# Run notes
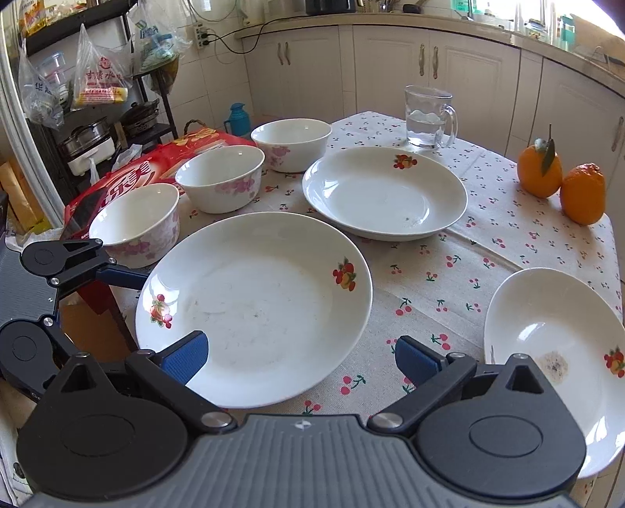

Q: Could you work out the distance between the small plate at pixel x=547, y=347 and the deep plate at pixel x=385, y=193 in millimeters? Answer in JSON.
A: {"answer_mm": 246}
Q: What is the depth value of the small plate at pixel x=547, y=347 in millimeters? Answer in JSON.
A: {"answer_mm": 168}
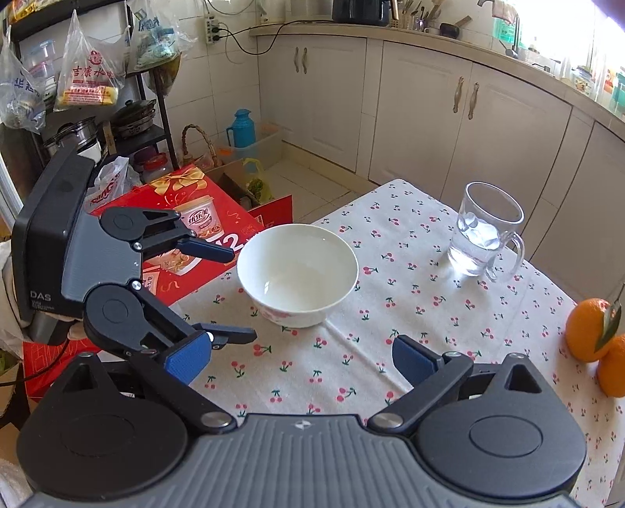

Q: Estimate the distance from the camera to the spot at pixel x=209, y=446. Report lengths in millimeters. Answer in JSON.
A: {"answer_mm": 44}
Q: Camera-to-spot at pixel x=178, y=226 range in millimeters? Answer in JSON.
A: {"answer_mm": 250}
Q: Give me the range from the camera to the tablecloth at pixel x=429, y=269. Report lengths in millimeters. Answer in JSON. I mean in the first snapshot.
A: {"answer_mm": 247}
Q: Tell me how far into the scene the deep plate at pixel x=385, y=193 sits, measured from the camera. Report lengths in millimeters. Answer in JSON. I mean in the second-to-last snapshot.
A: {"answer_mm": 331}
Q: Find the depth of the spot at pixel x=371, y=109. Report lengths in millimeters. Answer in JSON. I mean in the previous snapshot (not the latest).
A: {"answer_mm": 1210}
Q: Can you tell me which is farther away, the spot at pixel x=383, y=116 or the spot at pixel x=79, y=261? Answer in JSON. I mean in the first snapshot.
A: {"answer": "spot at pixel x=383, y=116"}
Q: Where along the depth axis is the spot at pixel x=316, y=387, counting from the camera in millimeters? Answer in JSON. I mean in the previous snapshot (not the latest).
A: {"answer_mm": 183}
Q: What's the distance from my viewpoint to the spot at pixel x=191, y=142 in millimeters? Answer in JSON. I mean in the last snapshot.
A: {"answer_mm": 1419}
